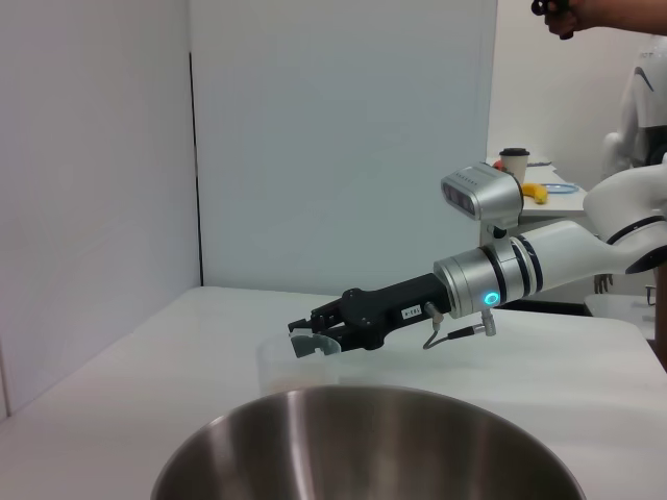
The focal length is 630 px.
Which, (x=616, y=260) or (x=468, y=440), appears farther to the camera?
(x=616, y=260)

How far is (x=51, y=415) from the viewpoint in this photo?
0.574 meters

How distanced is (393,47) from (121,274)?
424 millimetres

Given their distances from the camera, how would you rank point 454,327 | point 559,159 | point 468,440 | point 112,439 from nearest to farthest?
1. point 468,440
2. point 112,439
3. point 454,327
4. point 559,159

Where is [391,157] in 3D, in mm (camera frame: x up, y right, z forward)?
(123, 84, 821)

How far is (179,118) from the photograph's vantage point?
0.839 m

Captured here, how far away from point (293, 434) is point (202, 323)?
0.416m

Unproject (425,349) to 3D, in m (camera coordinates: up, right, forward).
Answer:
(-0.106, 0.108, 0.695)

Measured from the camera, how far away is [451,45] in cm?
76.3

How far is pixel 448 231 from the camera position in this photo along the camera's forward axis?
83.0 cm

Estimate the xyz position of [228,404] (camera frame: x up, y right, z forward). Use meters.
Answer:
(-0.141, -0.090, 0.589)

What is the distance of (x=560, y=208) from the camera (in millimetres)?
1734

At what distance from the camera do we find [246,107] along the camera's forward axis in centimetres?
85.2

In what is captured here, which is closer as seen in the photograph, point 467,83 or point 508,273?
point 508,273

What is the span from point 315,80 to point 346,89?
42mm

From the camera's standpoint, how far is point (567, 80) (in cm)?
240.1

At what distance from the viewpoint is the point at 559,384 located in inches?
24.46

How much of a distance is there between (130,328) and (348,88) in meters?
0.401

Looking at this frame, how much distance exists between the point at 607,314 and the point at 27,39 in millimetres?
2035

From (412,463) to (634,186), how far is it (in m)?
0.353

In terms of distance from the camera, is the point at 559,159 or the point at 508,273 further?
the point at 559,159

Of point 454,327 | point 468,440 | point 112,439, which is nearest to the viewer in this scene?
point 468,440

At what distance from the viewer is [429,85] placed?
30.83 inches
